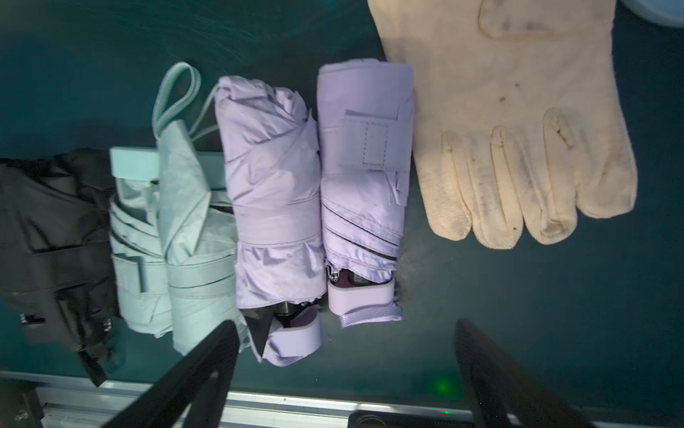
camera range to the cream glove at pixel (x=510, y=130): 178 mm
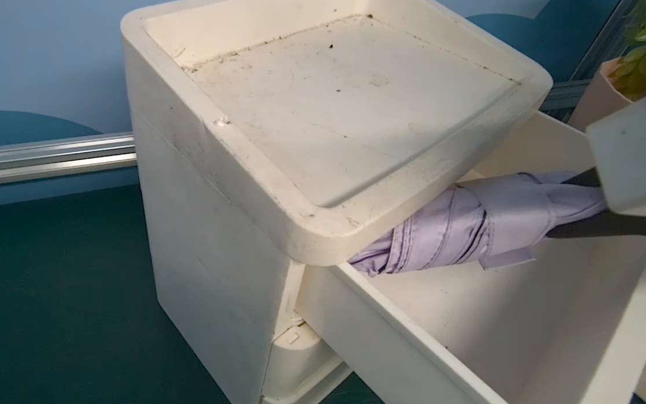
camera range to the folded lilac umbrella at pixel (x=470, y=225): 237 mm
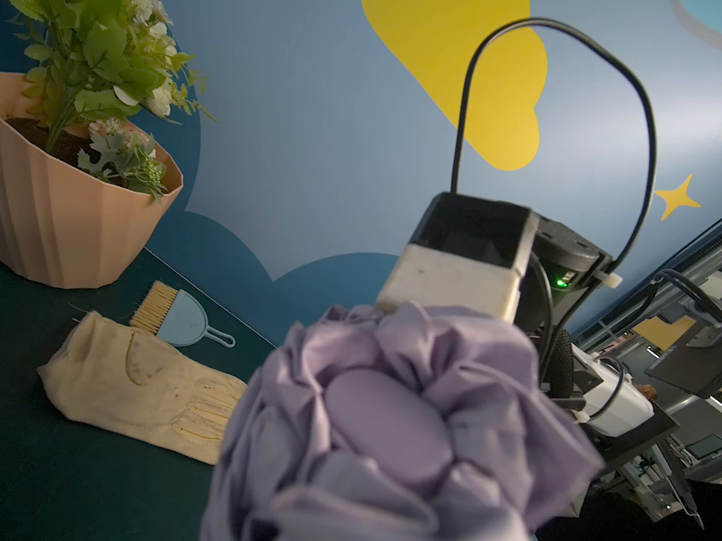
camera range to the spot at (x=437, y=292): 81 mm
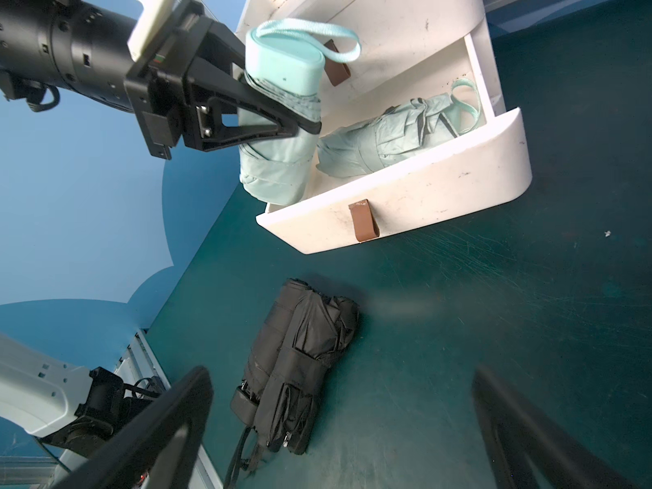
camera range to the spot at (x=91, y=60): 193 mm
